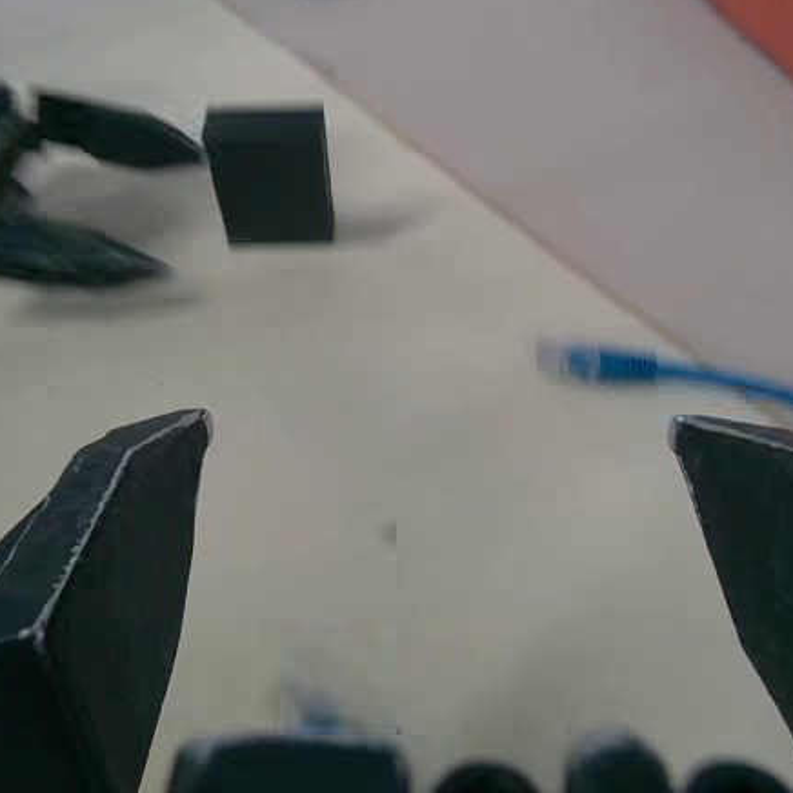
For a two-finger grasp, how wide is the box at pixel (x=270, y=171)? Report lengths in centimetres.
Looks like 4.3cm.

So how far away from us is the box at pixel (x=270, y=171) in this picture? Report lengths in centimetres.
The camera is 26.3cm from the box at pixel (x=270, y=171).

